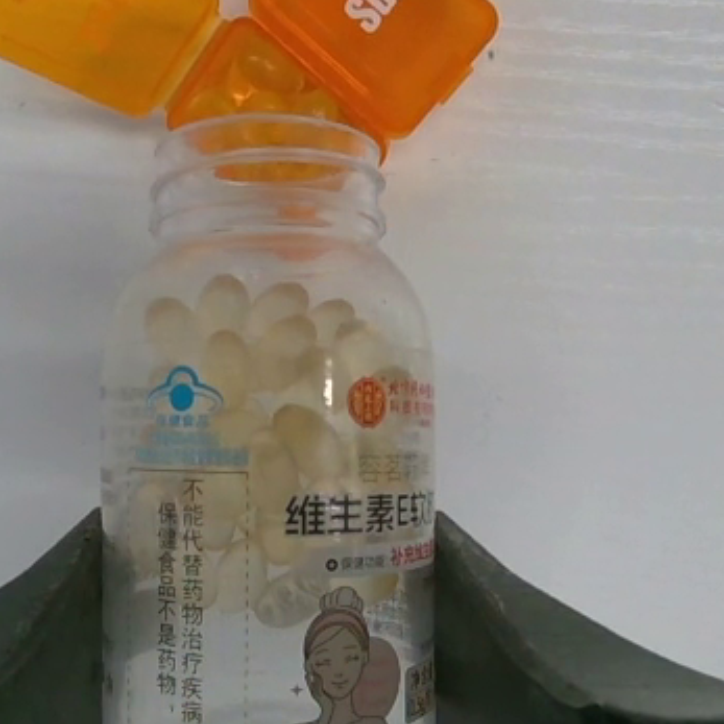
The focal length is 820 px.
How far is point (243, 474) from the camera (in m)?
0.105
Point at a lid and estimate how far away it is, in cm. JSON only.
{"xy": [84, 5], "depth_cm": 13.3}
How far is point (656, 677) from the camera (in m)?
0.074
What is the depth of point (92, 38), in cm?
13.8
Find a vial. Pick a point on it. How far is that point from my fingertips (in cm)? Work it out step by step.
Where the fingertips would meet: at (278, 526), depth ~ 14.9 cm
Vial: at (270, 372), depth ~ 10.6 cm
Forward = object depth - fingertip depth = 10.6 - 14.9 = -4.3 cm
Right of the fingertips ~ -0.1 cm
Down from the fingertips ~ -2.5 cm
Straight-line distance = sqrt(forward**2 + right**2 + down**2) = sqrt((-4.3)**2 + (-0.1)**2 + (-2.5)**2) = 5.0 cm
